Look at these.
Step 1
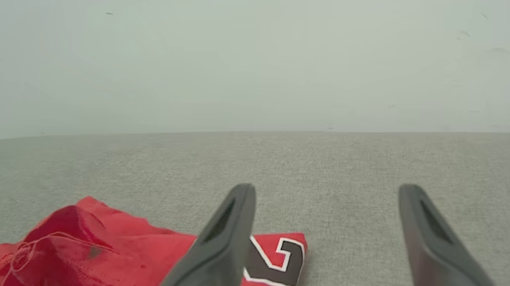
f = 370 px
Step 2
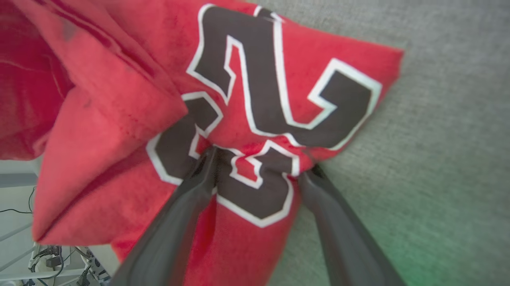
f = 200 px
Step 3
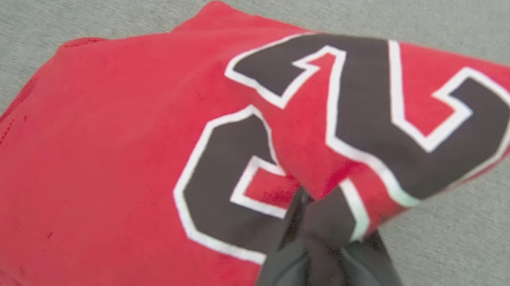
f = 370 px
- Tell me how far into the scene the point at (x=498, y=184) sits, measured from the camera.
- I'd estimate 8.9 in.
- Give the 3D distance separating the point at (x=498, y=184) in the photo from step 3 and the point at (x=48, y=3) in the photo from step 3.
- About 12.8 in, straight-line.
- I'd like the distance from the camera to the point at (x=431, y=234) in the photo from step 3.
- 8.2 in, roughly.
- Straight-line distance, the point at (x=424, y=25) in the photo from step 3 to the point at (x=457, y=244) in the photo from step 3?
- Best guess: 7.0 in.
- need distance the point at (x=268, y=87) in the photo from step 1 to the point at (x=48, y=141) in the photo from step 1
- 14.2 in or so.
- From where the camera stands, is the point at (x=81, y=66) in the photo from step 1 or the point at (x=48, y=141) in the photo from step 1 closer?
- That's the point at (x=48, y=141) in the photo from step 1.
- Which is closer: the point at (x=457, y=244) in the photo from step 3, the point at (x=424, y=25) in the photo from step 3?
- The point at (x=457, y=244) in the photo from step 3 is nearer the lens.
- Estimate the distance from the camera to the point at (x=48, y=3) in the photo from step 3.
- About 10.6 in.
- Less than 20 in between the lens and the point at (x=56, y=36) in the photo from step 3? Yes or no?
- Yes.
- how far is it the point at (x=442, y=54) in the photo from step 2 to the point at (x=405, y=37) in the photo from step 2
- Around 0.5 in.
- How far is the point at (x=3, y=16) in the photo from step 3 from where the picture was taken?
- Approximately 10.3 in.
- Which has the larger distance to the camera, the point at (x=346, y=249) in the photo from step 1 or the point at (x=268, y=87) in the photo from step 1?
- The point at (x=268, y=87) in the photo from step 1, it's more distant.
